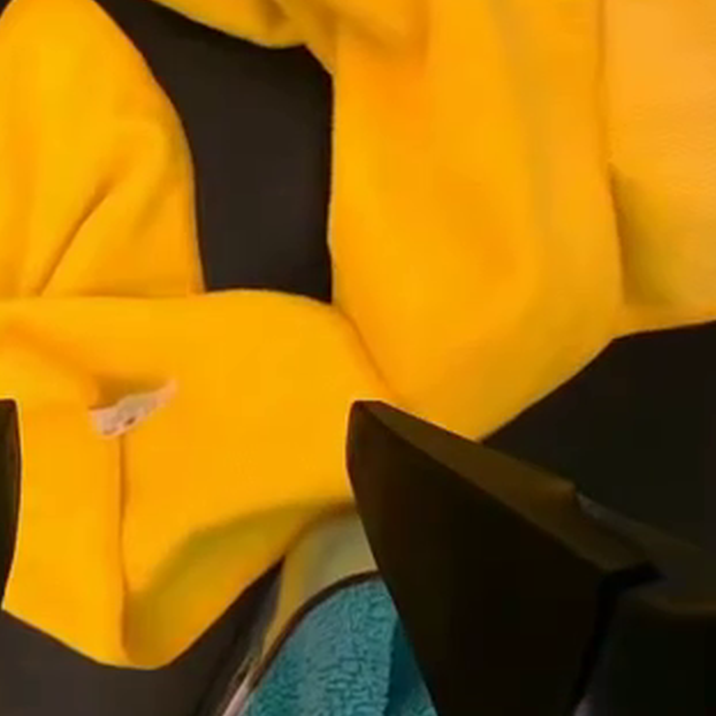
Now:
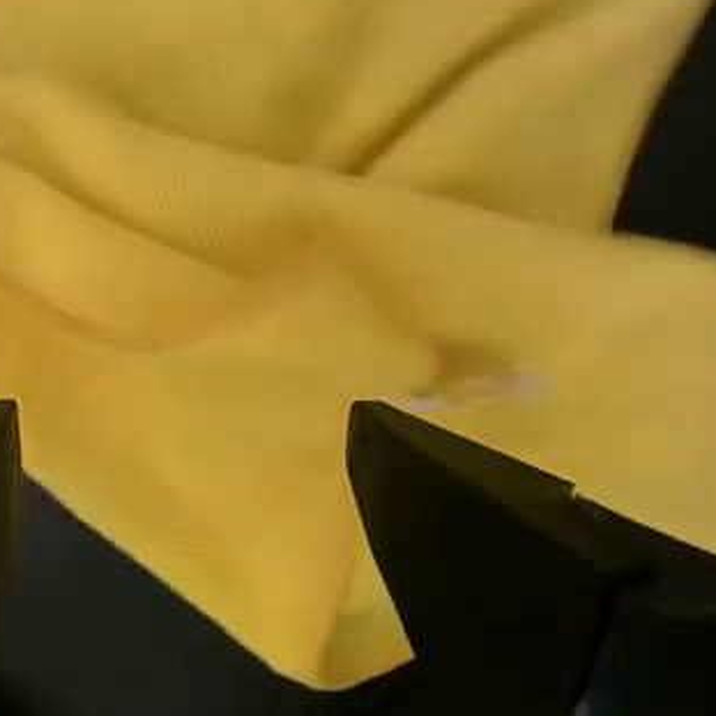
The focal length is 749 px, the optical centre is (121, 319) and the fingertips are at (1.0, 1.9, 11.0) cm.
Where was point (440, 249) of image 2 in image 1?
[86, 322]
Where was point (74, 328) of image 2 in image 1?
out of view
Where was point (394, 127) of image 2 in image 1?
[52, 265]
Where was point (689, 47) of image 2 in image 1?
[195, 183]
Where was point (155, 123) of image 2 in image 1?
out of view
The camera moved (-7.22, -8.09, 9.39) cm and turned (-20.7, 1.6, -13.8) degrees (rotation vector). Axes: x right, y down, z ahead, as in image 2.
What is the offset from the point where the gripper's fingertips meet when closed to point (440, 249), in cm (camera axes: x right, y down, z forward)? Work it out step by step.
Same point in image 1: (86, 322)
Lens distortion: small
Without the rotation = (86, 322) rotated by (20.7, -1.6, 13.8) degrees = (96, 30)
Parallax in x = 96 - 440 = -344 px
Pixels from centre = 96 - 121 = -25 px
Depth = (focal length × move right - pixels from centre × move ahead) / parallax = (749 × (-7.22) - (-25) × 9.39) / (-344) = (-5407.78 - (-234.75)) / (-344) = -5173.03 / (-344) = 15.0 cm
Right of the camera = (x - centre x) × depth / focal length = (440 - 121) × 15.0 / 749 = 6.4 cm
Down from the camera = (y - centre y) × depth / focal length = (249 - 319) × 15.0 / 749 = -1.4 cm
Offset = (right, down, depth) - fingertips = (6.4, -1.4, 15.0) - (1.0, 1.9, 11.0) = (5.4, -3.3, 4.0) cm
Would the fingertips close on that exact spot? no
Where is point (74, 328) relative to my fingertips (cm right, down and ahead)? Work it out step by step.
Same point in image 1: out of view, so can't triangulate
Depth ≈ 17.1 cm
Right of the camera = (x - centre x) × depth / focal length = (74 - 121) × 17.1 / 749 = -1.1 cm
Down from the camera = (y - centre y) × depth / focal length = (328 - 319) × 17.1 / 749 = 0.2 cm
Offset = (right, down, depth) - fingertips = (-1.1, 0.2, 17.1) - (1.0, 1.9, 11.0) = (-2.1, -1.7, 6.1) cm
Would the fingertips close on that exact spot? no
